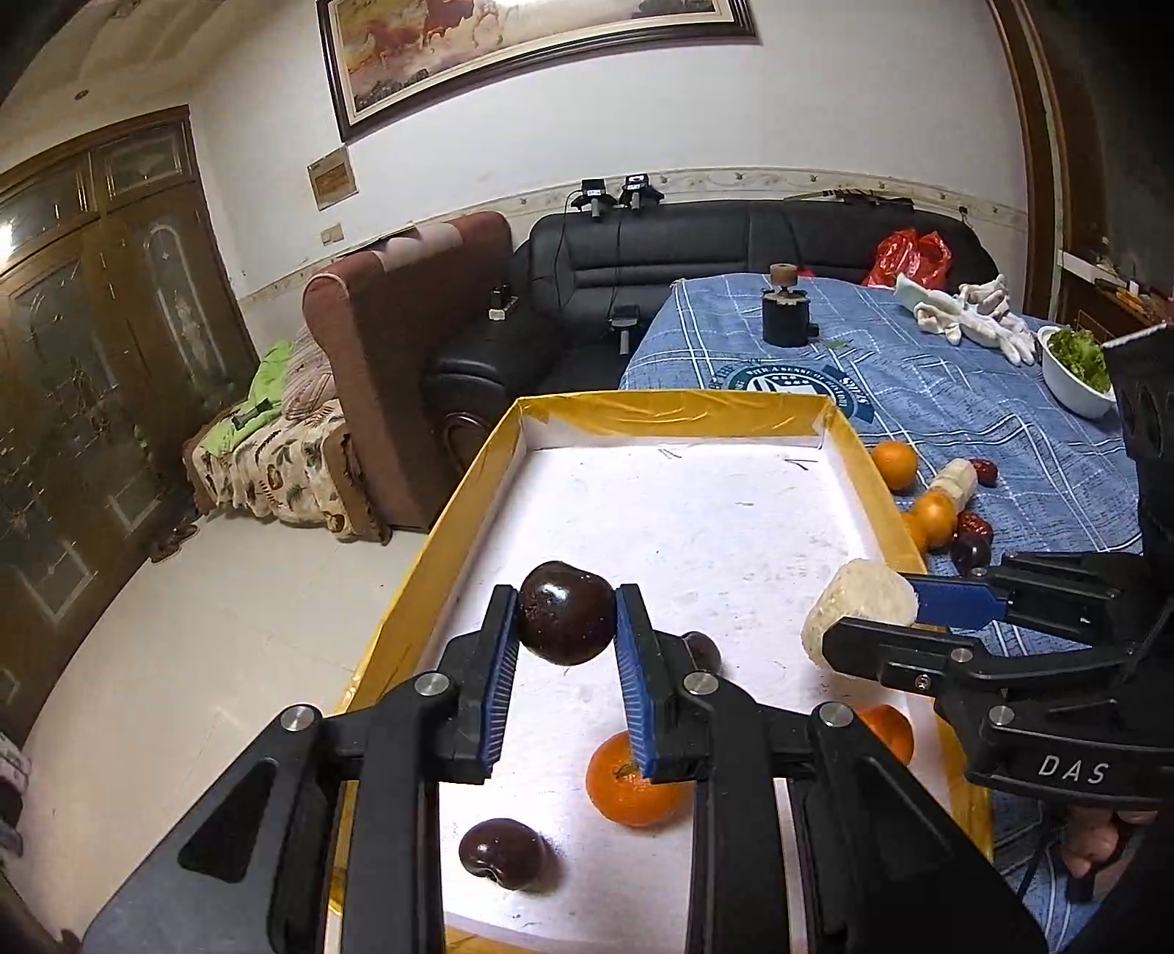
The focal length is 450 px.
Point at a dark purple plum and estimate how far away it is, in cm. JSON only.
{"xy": [567, 613], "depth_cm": 10.6}
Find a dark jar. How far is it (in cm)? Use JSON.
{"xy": [787, 316], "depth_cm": 43.1}
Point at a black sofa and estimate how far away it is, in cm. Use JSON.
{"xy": [661, 250], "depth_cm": 134.4}
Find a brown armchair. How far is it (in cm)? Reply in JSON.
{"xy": [389, 353], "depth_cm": 114.1}
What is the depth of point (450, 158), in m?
1.532
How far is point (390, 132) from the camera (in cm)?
148.7
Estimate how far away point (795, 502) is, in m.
0.248
